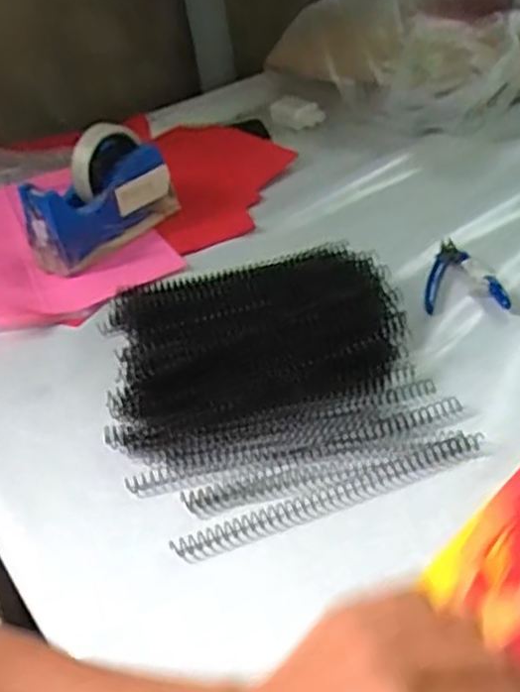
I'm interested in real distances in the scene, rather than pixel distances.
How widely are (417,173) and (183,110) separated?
16.96 inches

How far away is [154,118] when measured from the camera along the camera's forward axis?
104.8 centimetres

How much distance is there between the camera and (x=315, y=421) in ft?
1.765

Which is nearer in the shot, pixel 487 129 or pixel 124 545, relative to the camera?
pixel 124 545

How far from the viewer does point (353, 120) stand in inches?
36.95

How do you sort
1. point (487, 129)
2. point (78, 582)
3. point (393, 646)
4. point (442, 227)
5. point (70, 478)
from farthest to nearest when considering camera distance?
point (487, 129), point (442, 227), point (70, 478), point (78, 582), point (393, 646)

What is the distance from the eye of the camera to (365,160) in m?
0.861

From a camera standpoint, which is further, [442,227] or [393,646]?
[442,227]

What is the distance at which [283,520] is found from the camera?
1.568 ft

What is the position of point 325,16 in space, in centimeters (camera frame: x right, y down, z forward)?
(8.6, -43.6, 98.3)

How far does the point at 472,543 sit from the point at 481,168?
0.552 meters

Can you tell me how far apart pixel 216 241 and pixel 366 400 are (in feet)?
0.940

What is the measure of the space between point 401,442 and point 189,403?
157 millimetres

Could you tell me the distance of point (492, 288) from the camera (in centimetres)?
63.0

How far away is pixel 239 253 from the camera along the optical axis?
71.4 cm

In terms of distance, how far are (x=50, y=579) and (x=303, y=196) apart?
49.2cm

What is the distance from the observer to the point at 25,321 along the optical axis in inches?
27.31

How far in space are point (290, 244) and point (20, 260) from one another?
27.7 centimetres

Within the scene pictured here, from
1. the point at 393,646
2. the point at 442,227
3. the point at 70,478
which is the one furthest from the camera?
the point at 442,227

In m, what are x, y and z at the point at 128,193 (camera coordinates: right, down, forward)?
(-0.134, -0.156, 0.762)

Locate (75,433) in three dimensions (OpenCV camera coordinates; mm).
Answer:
(-139, 66, 556)

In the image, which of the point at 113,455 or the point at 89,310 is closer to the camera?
the point at 113,455

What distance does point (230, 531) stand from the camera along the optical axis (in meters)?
0.472
